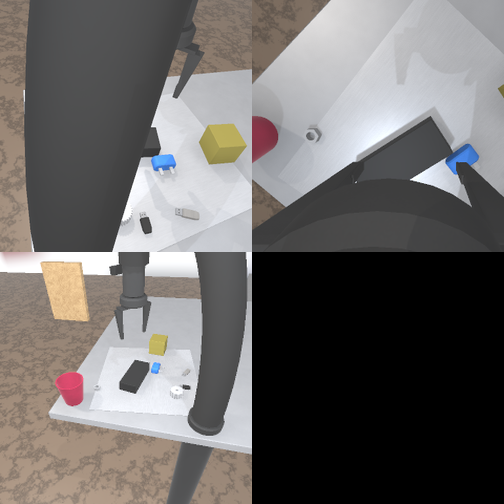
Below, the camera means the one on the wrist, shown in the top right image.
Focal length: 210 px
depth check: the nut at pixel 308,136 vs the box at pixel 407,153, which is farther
the nut
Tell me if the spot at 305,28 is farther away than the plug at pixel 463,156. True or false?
true
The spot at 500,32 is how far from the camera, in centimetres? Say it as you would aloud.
twenty-five centimetres
